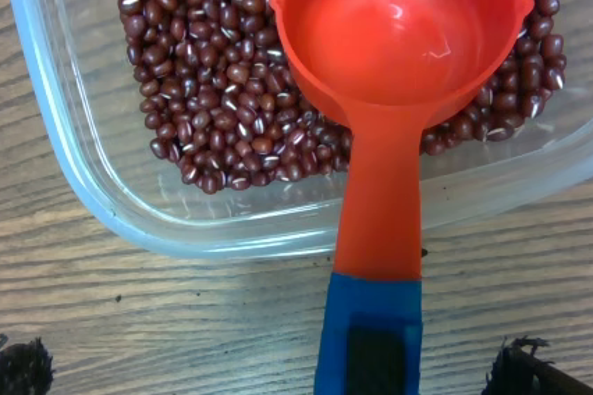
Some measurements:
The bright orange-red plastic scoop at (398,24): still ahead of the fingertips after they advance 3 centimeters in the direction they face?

Yes

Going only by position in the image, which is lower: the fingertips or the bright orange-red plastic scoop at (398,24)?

In the image, the fingertips appear lower than the bright orange-red plastic scoop at (398,24).

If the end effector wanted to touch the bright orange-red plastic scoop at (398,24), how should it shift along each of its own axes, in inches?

Measured from the fingertips in the gripper's frame, the bright orange-red plastic scoop at (398,24) lies 1.5 inches right, 2.5 inches up and 3.1 inches forward.

